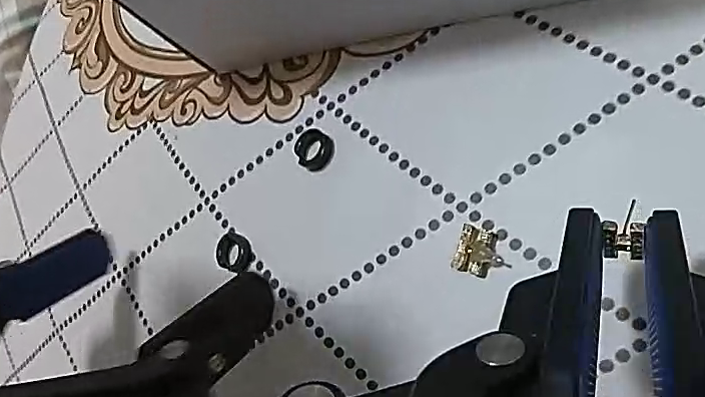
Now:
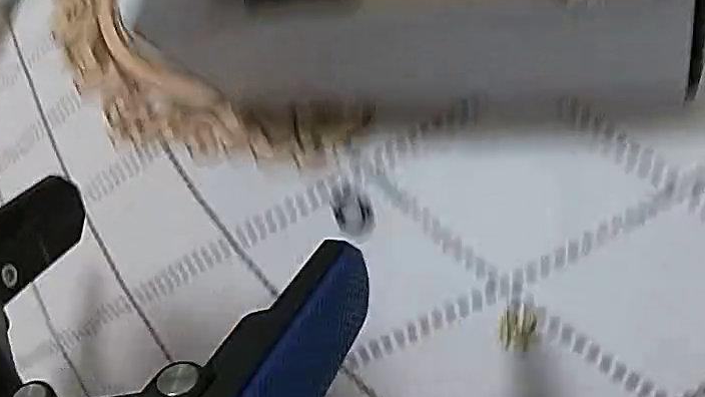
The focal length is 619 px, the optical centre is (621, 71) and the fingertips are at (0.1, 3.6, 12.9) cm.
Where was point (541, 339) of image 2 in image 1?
[502, 258]
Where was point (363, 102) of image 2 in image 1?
[325, 41]
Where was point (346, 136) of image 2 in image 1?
[316, 85]
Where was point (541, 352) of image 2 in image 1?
[502, 273]
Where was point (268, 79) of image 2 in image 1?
[231, 24]
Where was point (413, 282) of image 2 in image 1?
[369, 212]
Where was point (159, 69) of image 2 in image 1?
[151, 55]
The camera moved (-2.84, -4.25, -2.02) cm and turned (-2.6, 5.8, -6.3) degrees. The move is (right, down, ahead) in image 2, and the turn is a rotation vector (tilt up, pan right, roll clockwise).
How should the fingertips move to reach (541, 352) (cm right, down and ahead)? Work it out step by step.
Match in image 1: (502, 273)
Lens distortion: significant, but it mostly cancels in the depth
Without the rotation = (502, 273) rotated by (2.6, -5.8, 6.3) degrees = (417, 229)
Disparity in x = 417 - 541 = -124 px
Pixels from centre = 417 - 621 = -204 px
Depth = (focal length * move right - pixels from centre * move ahead) / disparity = (619 * (-2.84) - (-204) * (-2.02)) / (-124) = (-1757.96 - 412.08) / (-124) = -2170.04 / (-124) = 17.5 cm
Right of the camera ~ -2.5 cm
Down from the camera ~ 8.6 cm
From the fingertips = (right, down, depth) - fingertips = (-2.5, 8.6, 17.5) - (0.1, 3.6, 12.9) = (-2.6, 5.0, 4.6) cm
Between the fingers? no
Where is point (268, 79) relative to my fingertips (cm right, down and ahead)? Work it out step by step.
Match in image 1: (231, 24)
Lens distortion: too large to triangulate
Depth by eye ~ 18.6 cm
Right of the camera ~ -12.0 cm
Down from the camera ~ 0.3 cm
From the fingertips = (right, down, depth) - fingertips = (-12.0, 0.3, 18.6) - (0.1, 3.6, 12.9) = (-12.1, -3.3, 5.7) cm
Between the fingers? no
